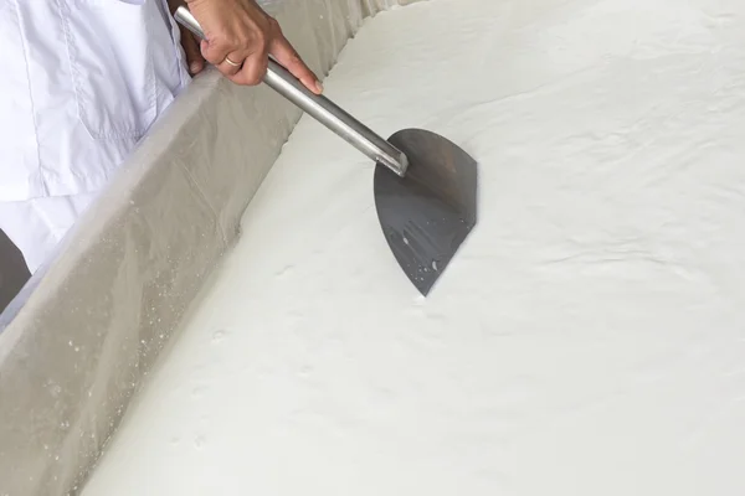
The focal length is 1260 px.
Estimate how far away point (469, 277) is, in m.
1.34
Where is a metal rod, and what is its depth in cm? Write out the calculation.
Pixel: (319, 108)
Endpoints: (178, 11), (406, 168)
Span in pixels = √((406 − 178)² + (168 − 11)²) = 277 px
Actual span ≈ 29.7 cm
Distance from the camera = focal length × actual span / span in pixels = 1260 × 29.7 / 277 = 135.1 cm
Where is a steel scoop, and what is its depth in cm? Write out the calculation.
Pixel: (401, 177)
Endpoints: (180, 6), (463, 239)
Span in pixels = √((463 − 180)² + (239 − 6)²) = 367 px
Actual span ≈ 40.4 cm
Distance from the camera = focal length × actual span / span in pixels = 1260 × 40.4 / 367 = 138.7 cm
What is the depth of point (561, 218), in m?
1.38
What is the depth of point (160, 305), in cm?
133.4
